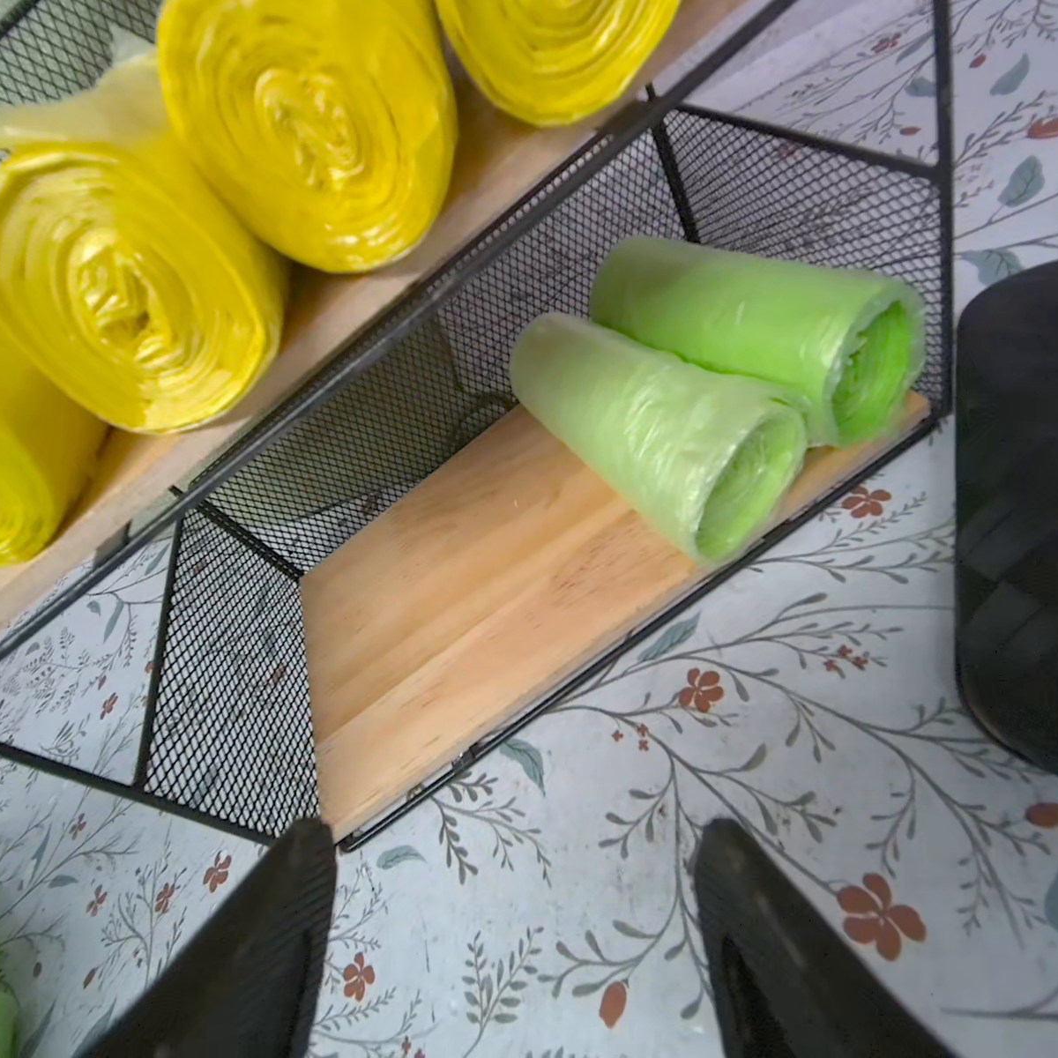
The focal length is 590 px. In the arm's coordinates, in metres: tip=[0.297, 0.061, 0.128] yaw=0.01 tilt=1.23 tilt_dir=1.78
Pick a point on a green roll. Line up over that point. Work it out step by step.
Green roll: pixel (692, 438)
Going straight down, the gripper lands at: (721, 955)
Error right in the picture ≈ 0.037 m, after correcting for the viewing angle (in raw pixels, the point is left of the landing spot)
Error up in the picture ≈ 0.129 m
Picture right, in the arm's axes = (cos(yaw), sin(yaw)) = (cos(0.01), sin(0.01)) = (1.000, 0.010)
Picture up, in the arm's axes = (-sin(yaw), cos(yaw)) = (-0.010, 1.000)
Move = error right × picture right + error up × picture up = 0.037 × (1.000, 0.010) + 0.129 × (-0.010, 1.000) = (0.036, 0.129) m
New position = tip + move = (0.297, 0.061) + (0.036, 0.129) = (0.333, 0.190) m
Length of the move = √(0.036² + 0.129²) = 0.134 m
Lined up before the move (within 0.02 m)? 0.134 ≥ 0.02, so no
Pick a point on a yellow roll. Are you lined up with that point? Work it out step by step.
Yellow roll: pixel (310, 97)
Going straight down, the gripper lands at: (721, 955)
Error right in the picture ≈ 0.006 m, after correcting for the viewing angle (in raw pixels, the point is left of the landing spot)
Error up in the picture ≈ 0.092 m
Picture right, in the arm's axes = (cos(yaw), sin(yaw)) = (cos(0.01), sin(0.01)) = (1.000, 0.010)
Picture up, in the arm's axes = (-sin(yaw), cos(yaw)) = (-0.010, 1.000)
Move = error right × picture right + error up × picture up = 0.006 × (1.000, 0.010) + 0.092 × (-0.010, 1.000) = (0.005, 0.092) m
New position = tip + move = (0.297, 0.061) + (0.005, 0.092) = (0.302, 0.153) m
Length of the move = √(0.005² + 0.092²) = 0.092 m
Lined up (within 0.02 m)? 0.092 ≥ 0.02, so no
